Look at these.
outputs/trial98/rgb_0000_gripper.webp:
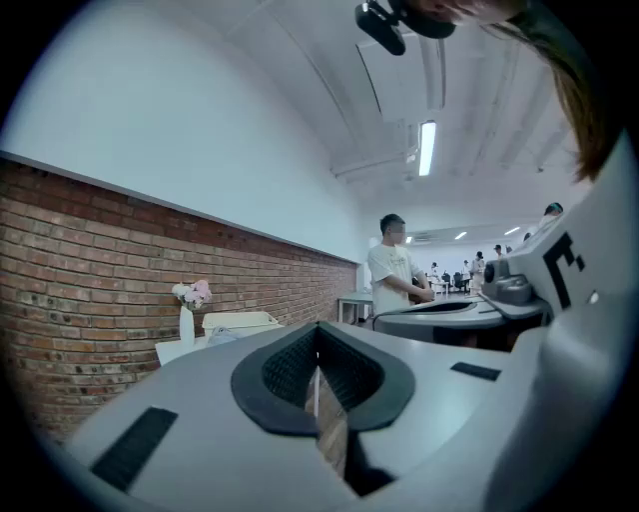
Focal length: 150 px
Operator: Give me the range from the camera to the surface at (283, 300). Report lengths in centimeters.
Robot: 132 cm
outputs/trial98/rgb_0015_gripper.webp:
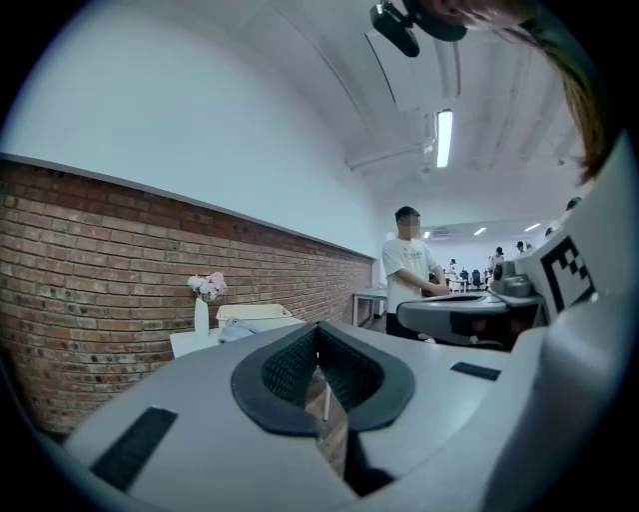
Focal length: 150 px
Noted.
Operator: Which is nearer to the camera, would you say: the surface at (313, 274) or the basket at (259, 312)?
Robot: the basket at (259, 312)
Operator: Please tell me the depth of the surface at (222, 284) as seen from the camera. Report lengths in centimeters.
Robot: 66 cm
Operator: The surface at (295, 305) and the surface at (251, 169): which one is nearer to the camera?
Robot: the surface at (251, 169)
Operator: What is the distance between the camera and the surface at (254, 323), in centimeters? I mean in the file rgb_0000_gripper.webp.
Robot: 83 cm
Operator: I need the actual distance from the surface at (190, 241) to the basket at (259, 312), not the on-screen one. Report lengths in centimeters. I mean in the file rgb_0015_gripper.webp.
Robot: 56 cm
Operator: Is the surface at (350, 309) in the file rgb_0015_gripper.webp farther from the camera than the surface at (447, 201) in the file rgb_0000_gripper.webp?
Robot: no
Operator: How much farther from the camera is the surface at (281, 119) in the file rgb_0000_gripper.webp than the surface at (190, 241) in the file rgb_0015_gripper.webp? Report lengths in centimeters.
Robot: 51 cm
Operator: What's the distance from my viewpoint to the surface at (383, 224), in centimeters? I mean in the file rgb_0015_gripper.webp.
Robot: 341 cm
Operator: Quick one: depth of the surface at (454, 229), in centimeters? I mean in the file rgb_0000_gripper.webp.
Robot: 281 cm
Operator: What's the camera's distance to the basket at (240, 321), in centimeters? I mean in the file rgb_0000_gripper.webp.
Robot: 78 cm
